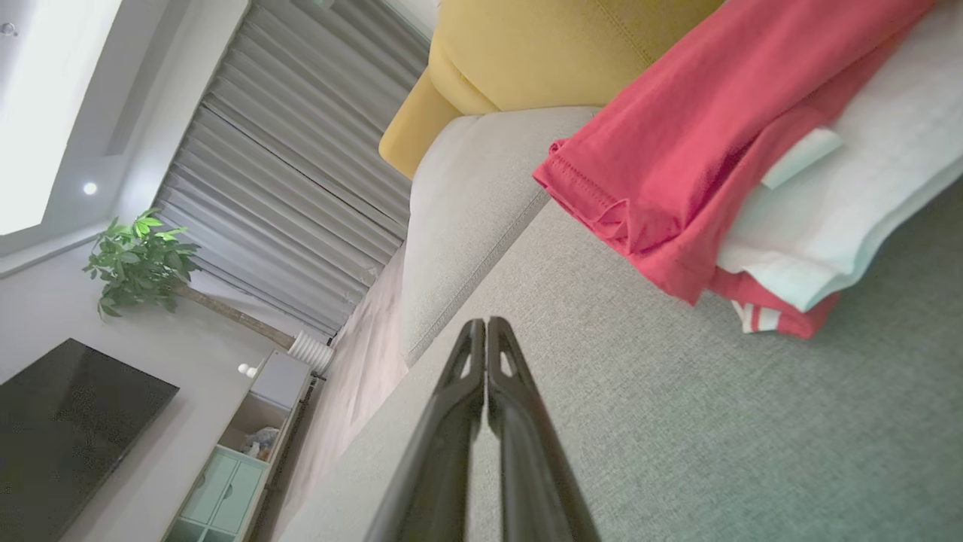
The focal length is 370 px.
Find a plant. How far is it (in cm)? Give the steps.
Pixel: (138, 259)
Opposite edges: (83, 270), (192, 257)
Size in pixels = √((192 − 83)² + (270 − 257)²) = 110 px
Real size ≈ 77.9 cm
Depth = focal length × real size / size in pixels = 370 × 77.9 / 110 = 262.0 cm
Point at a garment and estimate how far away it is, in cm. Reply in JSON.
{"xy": [707, 165], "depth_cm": 14.1}
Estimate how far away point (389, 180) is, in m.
3.46
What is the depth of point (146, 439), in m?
2.10
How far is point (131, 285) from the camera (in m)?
2.69
